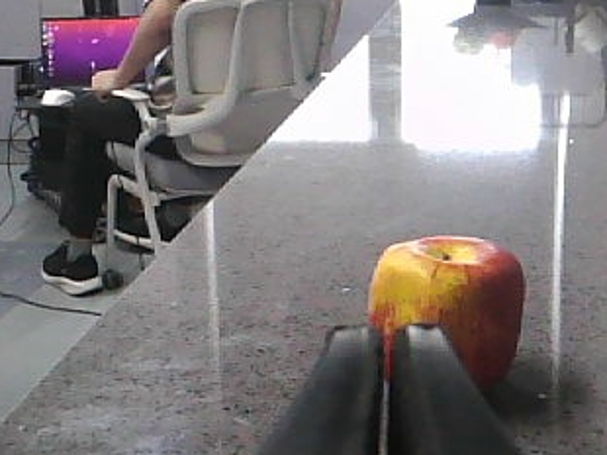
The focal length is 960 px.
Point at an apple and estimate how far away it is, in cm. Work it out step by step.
Position in the image: (447, 308)
Edges: (369, 300), (521, 319)
Span in the image = √((521 - 369)² + (319 - 300)²) = 153 px
Real span ≈ 6.6 cm
Distance from the camera = focal length × real span / span in the image = 960 × 6.6 / 153 = 41.4 cm
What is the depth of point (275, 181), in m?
0.790
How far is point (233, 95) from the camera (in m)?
2.325
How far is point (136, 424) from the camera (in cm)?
40.9
